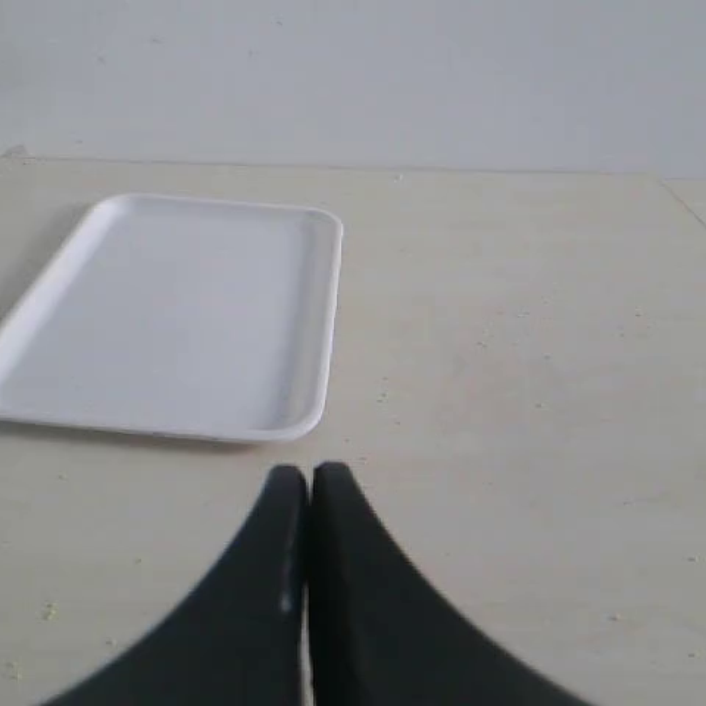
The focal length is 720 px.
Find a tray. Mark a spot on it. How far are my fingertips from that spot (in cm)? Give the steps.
Where the fingertips would meet: at (311, 514), depth ≈ 12.0 cm
Tray: at (178, 319), depth ≈ 46.4 cm
Forward = object depth - fingertip depth = 46.4 - 12.0 = 34.4 cm
Right of the fingertips ≈ -8.6 cm
Down from the fingertips ≈ -3.3 cm
Distance = sqrt(forward^2 + right^2 + down^2) = sqrt(34.4^2 + (-8.6)^2 + (-3.3)^2) = 35.6 cm
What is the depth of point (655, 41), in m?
0.61
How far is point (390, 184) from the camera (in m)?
0.66
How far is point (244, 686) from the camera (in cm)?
6.1
